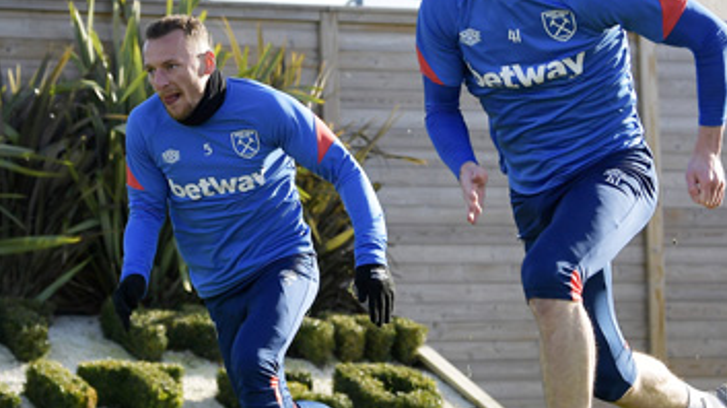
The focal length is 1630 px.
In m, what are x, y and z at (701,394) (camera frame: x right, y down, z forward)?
(1.24, 0.70, 5.96)

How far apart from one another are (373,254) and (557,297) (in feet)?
3.67

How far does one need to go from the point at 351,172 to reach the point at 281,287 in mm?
524

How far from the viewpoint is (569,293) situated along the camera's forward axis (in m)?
4.98

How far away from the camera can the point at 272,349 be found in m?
6.18

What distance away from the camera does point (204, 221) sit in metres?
6.56

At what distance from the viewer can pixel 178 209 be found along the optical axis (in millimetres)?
6654

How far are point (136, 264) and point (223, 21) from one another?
620 cm

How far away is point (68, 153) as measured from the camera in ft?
38.5

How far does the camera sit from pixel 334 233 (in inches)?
476

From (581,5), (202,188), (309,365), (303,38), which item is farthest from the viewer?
(303,38)

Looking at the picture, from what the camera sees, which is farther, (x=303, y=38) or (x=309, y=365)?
(x=303, y=38)

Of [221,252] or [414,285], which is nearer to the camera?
[221,252]

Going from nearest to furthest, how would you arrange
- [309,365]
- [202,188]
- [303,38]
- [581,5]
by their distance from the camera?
[581,5] < [202,188] < [309,365] < [303,38]

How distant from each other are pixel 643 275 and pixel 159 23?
8.40m

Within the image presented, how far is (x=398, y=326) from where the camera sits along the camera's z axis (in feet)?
38.5

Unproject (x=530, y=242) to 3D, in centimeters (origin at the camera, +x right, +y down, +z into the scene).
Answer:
(59, 13, 576)

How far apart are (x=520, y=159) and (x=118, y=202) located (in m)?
6.53

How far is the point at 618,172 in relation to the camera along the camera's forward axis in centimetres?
533

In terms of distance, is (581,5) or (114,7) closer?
(581,5)

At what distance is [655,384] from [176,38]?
2.26 meters

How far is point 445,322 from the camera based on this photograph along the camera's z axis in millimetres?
13465

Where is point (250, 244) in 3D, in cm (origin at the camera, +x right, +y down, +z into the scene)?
(-45, 16, 648)
